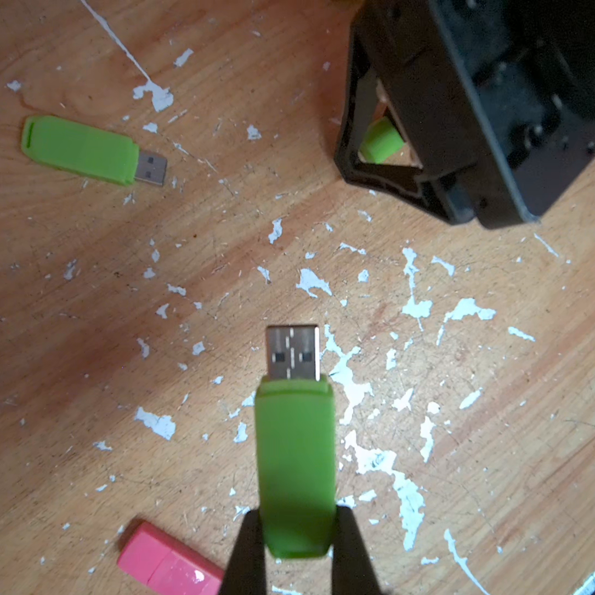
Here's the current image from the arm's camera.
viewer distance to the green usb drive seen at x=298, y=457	3.3 in.
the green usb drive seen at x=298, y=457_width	0.7 in.
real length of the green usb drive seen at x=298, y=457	2.0 in.
